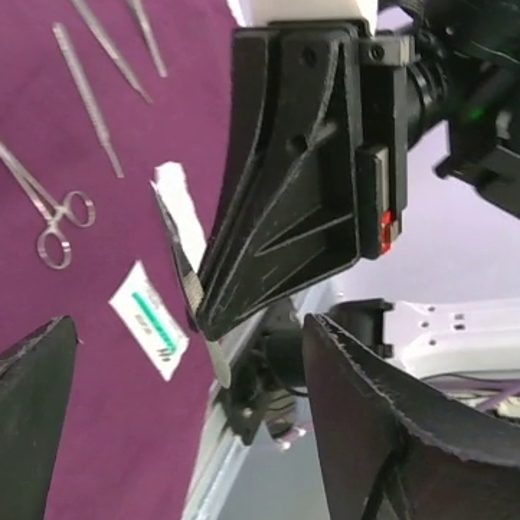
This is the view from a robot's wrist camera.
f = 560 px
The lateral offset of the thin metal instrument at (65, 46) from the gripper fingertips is 11 centimeters to the left.
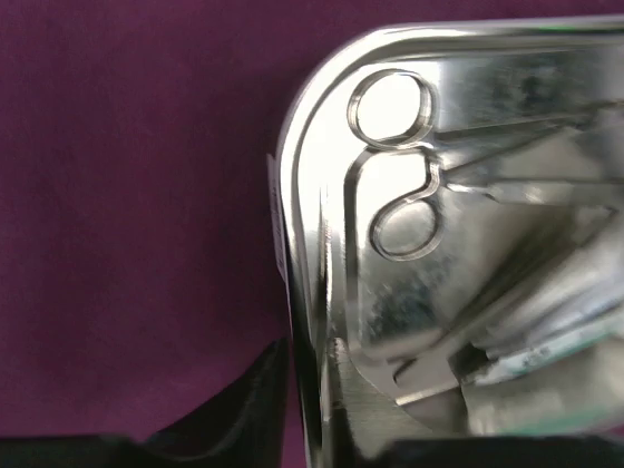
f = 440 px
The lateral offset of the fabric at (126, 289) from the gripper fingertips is 6 centimeters to the left.
